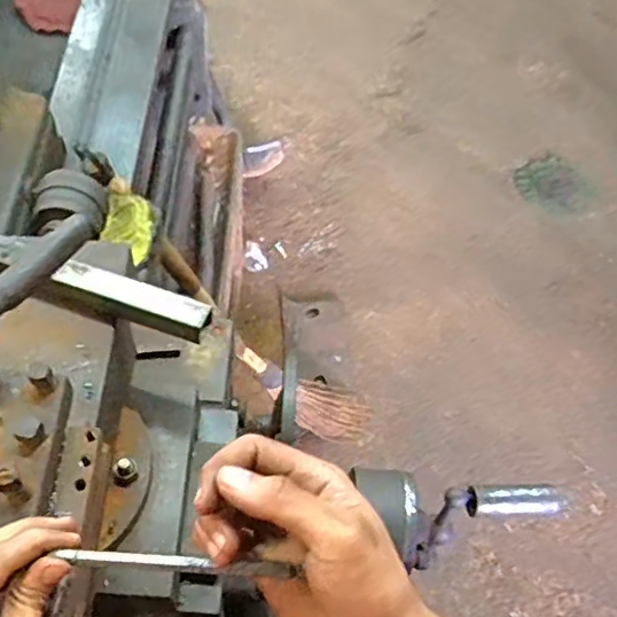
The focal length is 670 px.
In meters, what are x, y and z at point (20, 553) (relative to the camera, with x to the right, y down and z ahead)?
(-0.140, 0.117, 0.298)

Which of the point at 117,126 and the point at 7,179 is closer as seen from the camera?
the point at 7,179

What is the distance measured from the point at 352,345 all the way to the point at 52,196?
3.742 feet

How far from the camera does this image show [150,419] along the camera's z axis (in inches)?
23.72

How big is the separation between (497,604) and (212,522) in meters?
1.321

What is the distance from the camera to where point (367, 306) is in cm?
185.3

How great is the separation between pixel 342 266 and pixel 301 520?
5.369 feet

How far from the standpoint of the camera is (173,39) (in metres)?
1.291

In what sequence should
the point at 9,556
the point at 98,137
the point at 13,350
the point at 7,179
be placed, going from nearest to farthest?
the point at 9,556
the point at 13,350
the point at 7,179
the point at 98,137

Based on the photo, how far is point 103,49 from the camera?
1127 mm

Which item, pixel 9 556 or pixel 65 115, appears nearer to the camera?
pixel 9 556

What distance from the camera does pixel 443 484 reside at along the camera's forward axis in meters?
1.699

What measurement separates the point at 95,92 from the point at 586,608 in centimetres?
139.7

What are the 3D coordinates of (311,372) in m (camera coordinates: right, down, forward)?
(0.005, 0.177, 1.801)

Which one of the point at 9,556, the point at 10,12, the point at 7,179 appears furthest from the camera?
the point at 10,12

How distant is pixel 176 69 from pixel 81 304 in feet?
2.713

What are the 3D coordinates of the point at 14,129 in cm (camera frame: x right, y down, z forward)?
(-36.7, -21.5, 87.2)

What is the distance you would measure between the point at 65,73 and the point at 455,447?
117.7 centimetres

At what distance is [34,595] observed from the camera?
30.3cm

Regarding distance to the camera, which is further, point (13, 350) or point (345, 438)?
point (345, 438)

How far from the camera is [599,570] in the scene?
1.488 meters

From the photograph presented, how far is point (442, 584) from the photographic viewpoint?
1.422 metres

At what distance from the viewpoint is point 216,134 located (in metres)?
1.667
